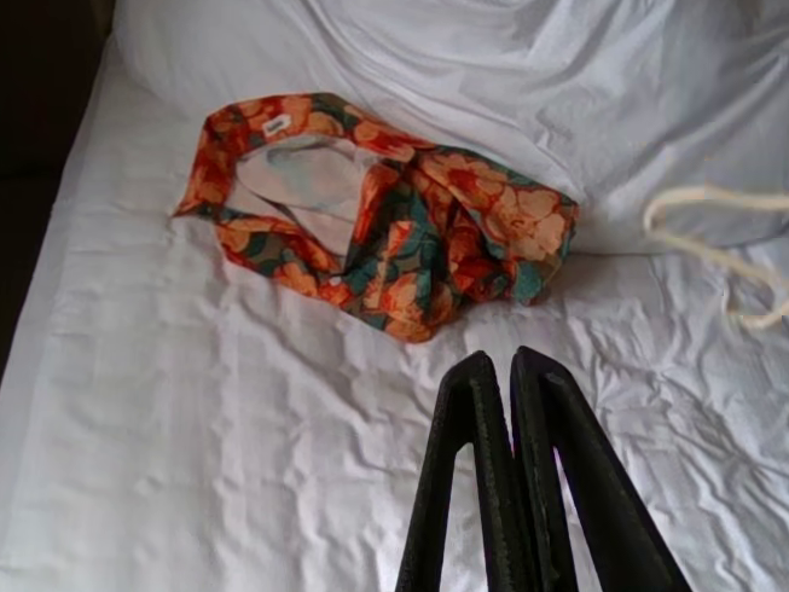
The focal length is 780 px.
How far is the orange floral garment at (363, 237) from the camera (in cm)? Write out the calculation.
True size ≈ 20.0 cm
Opposite edges: (333, 304), (410, 136)
Apparent size = √((410 − 333)² + (304 − 136)²) = 185 px
Distance from the camera = focal length × true size / apparent size = 780 × 20.0 / 185 = 84.3 cm
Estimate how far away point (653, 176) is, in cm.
85.5
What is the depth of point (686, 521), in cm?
69.4
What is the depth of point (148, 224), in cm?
90.6
